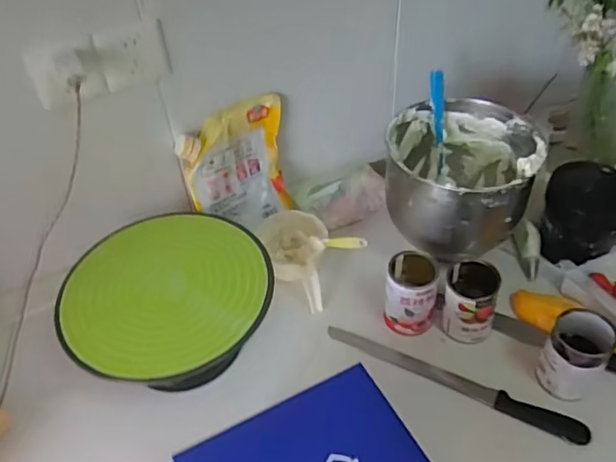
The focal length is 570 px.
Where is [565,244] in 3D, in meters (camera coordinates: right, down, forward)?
(0.397, 0.021, 0.882)

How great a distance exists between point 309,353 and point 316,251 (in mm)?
156

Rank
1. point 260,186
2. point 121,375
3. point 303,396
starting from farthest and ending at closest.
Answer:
point 260,186 → point 121,375 → point 303,396

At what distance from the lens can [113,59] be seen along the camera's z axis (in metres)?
0.753

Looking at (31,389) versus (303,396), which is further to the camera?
(31,389)

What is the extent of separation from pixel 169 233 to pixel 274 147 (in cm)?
24.3

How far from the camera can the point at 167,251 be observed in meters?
0.797

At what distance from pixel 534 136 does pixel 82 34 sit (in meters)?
0.645

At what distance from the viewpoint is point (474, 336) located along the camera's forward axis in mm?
840

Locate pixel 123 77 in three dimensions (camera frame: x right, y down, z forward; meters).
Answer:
(-0.248, -0.207, 0.771)

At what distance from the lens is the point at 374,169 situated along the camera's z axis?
106.7 centimetres

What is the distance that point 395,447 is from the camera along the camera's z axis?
0.571 metres

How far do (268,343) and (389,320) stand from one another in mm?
186

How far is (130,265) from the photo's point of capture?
792 millimetres

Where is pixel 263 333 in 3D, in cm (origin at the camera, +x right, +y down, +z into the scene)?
(-6.7, 15.4, 86.4)

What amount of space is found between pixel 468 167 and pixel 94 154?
0.616 m

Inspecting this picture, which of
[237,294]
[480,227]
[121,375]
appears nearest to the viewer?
[121,375]

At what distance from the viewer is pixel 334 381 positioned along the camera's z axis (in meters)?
0.630

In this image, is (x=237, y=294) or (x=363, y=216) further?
(x=363, y=216)

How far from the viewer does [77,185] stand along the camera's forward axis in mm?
805

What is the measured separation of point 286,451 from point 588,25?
0.688m

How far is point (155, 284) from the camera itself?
76.9 centimetres

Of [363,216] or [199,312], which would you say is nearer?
[199,312]
